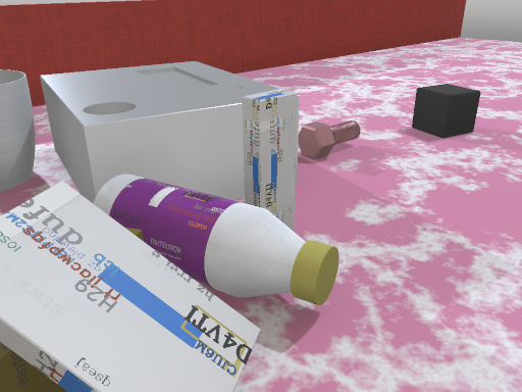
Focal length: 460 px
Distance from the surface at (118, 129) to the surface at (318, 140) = 20.1 cm
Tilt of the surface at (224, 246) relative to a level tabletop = 57 degrees
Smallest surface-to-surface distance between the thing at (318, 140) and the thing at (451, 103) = 9.5 cm
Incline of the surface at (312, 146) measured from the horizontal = 89 degrees
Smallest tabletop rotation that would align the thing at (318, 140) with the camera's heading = 51 degrees
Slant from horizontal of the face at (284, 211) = 90 degrees
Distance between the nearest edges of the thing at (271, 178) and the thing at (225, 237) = 0.6 cm
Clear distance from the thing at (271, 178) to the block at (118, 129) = 6.6 cm
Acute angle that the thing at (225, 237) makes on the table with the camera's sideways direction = 31 degrees
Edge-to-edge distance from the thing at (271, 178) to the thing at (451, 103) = 28.1 cm
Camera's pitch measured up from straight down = 65 degrees
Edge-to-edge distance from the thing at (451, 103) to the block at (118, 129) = 20.7 cm
